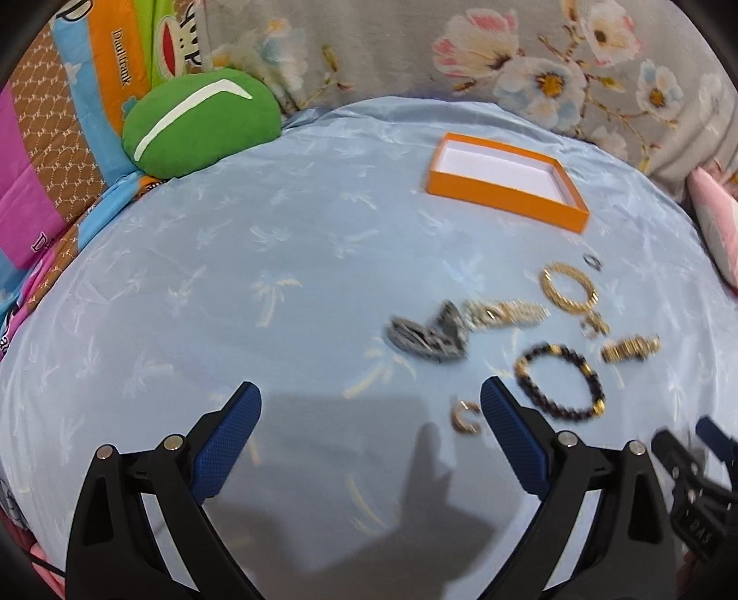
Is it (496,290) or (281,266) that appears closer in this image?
(496,290)

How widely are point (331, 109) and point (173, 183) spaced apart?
1.283 ft

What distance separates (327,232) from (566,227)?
0.297 m

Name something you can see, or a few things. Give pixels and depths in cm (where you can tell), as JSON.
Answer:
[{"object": "dark bead bracelet", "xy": [561, 383]}, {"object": "green cushion", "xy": [199, 125], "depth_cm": 41.5}, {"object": "gold watch", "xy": [630, 349]}, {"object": "small gold ring", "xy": [466, 417]}, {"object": "silver watch", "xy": [427, 335], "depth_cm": 17.1}, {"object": "pearl bracelet", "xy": [505, 314]}]

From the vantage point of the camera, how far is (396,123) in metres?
0.511

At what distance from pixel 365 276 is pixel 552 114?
618mm

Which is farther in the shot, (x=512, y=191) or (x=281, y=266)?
(x=512, y=191)

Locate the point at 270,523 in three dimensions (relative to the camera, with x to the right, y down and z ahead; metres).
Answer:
(-0.047, 0.106, 0.098)

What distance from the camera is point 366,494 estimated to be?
111mm

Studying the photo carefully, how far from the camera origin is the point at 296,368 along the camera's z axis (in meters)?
0.166

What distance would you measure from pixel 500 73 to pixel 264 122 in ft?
1.737

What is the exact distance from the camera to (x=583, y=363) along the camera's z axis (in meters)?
0.154

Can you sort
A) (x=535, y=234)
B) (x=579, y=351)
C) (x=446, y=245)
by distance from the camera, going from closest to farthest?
(x=579, y=351) < (x=446, y=245) < (x=535, y=234)

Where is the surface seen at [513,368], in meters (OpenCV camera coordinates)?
(0.093, 0.043, 0.161)

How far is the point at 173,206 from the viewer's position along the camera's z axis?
372 millimetres

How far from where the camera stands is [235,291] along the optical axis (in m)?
0.219

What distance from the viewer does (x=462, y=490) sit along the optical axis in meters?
0.109

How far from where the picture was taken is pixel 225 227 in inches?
12.17
